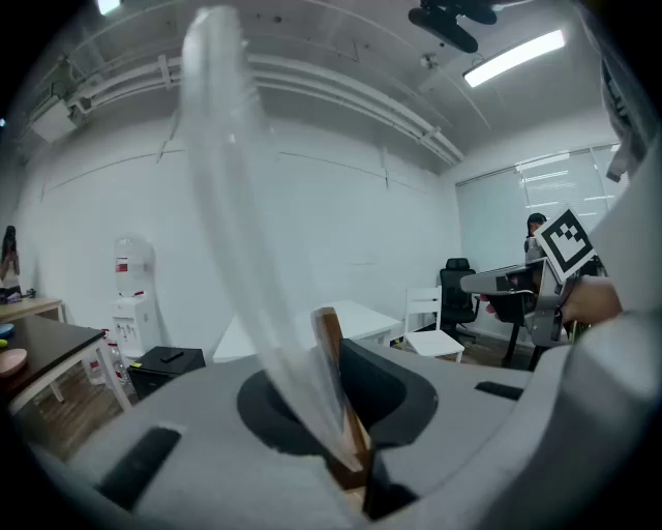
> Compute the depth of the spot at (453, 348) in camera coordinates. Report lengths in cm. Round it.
98 cm
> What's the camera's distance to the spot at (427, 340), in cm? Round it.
119 cm
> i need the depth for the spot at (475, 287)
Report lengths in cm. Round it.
18 cm
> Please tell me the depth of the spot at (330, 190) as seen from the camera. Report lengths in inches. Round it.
60 in
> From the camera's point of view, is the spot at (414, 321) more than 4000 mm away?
no
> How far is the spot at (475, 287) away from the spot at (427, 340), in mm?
1347 mm
